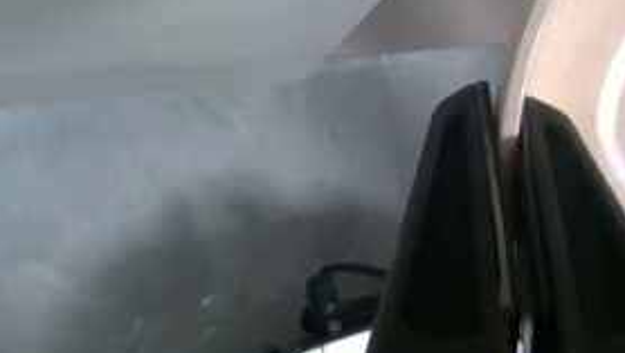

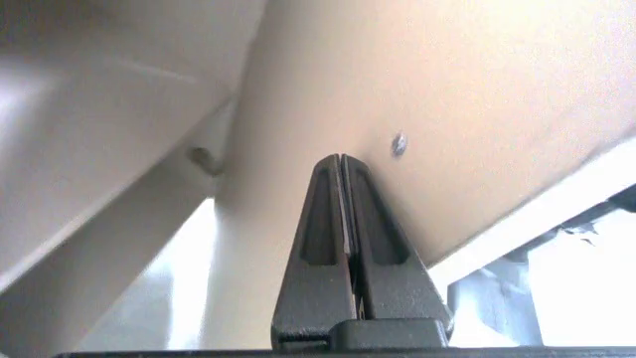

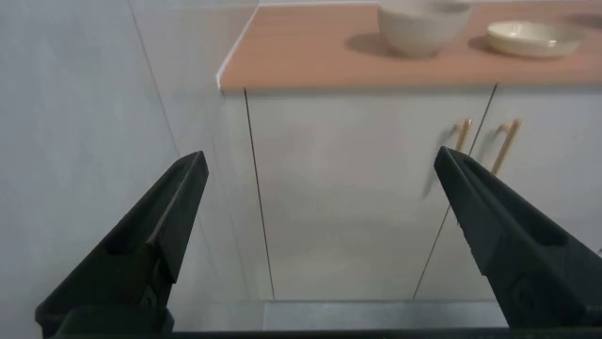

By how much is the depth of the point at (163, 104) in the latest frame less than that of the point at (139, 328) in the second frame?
13.9 inches

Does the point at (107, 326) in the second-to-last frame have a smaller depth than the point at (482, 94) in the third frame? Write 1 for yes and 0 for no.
0

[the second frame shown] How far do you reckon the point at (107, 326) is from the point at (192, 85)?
18.2 inches

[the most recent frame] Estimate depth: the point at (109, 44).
7.1 inches

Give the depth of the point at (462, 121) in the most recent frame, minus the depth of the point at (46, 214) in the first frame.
-10.1 inches

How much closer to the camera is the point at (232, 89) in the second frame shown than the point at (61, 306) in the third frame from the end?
10.1 inches

